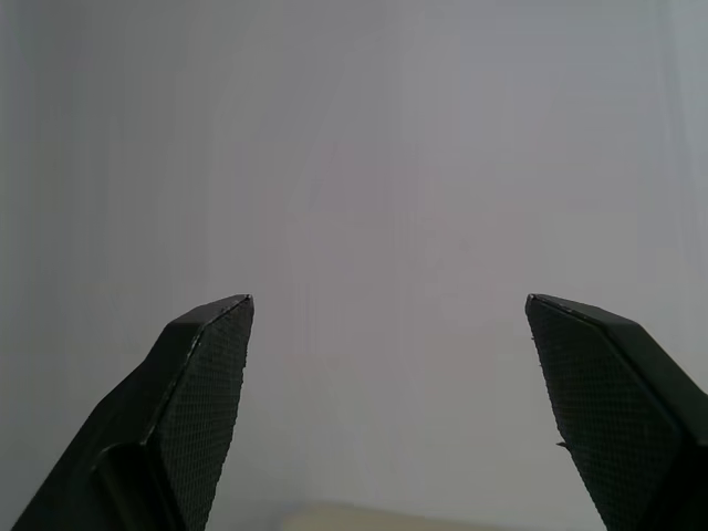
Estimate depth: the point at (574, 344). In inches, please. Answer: 3.3 in
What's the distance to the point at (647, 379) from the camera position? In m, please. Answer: 0.065 m
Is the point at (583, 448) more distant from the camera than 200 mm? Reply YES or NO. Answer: NO
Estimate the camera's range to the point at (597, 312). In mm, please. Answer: 83 mm
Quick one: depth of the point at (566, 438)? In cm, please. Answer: 8.8 cm
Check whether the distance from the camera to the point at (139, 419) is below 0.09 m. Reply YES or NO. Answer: YES
